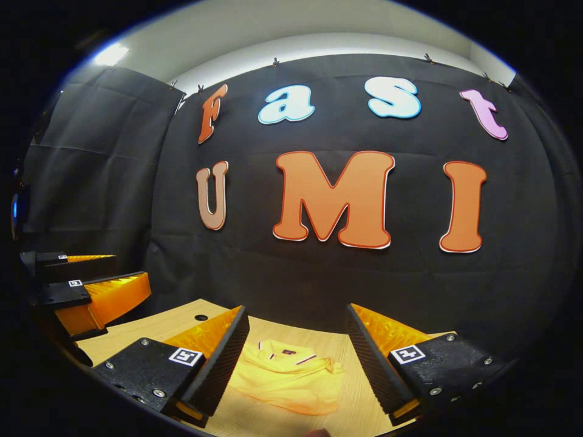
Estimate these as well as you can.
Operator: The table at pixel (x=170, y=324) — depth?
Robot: about 48.4 cm
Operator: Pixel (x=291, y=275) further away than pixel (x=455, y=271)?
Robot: yes
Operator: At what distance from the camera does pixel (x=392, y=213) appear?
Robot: about 49.0 cm
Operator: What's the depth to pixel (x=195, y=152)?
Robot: about 80.8 cm
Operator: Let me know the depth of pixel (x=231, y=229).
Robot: about 70.5 cm
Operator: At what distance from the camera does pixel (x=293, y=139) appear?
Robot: about 62.3 cm
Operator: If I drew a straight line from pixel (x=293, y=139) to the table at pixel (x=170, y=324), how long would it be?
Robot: about 84.9 cm
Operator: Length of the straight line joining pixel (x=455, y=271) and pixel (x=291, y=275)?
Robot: about 51.9 cm
